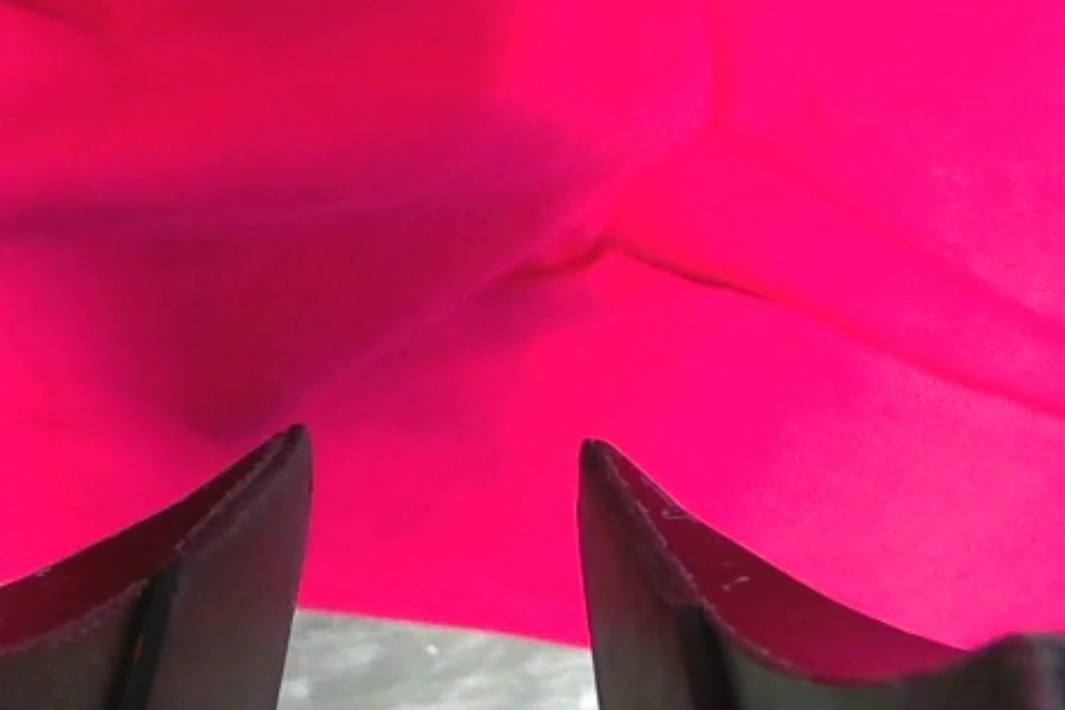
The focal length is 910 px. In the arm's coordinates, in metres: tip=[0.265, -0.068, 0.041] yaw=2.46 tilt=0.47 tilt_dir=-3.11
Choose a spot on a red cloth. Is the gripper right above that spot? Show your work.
Red cloth: pixel (754, 137)
Going straight down, the gripper lands at: (392, 358)
Error right in the image ≈ 0.072 m
Error up in the image ≈ 0.037 m
Image right, in the arm's axes = (cos(yaw), sin(yaw)) = (cos(2.46), sin(2.46)) = (-0.777, 0.630)
Image up, in the arm's axes = (-sin(yaw), cos(yaw)) = (-0.630, -0.777)
Move = error right × image right + error up × image up = 0.072 × (-0.777, 0.630) + 0.037 × (-0.630, -0.777) = (-0.079, 0.017) m
Target = tip + move = (0.265, -0.068) + (-0.079, 0.017) = (0.186, -0.051) m
Length of the move = √((-0.079)² + 0.017²) = 0.081 m
Lined up (within 0.02 m)? 0.081 ≥ 0.02, so no
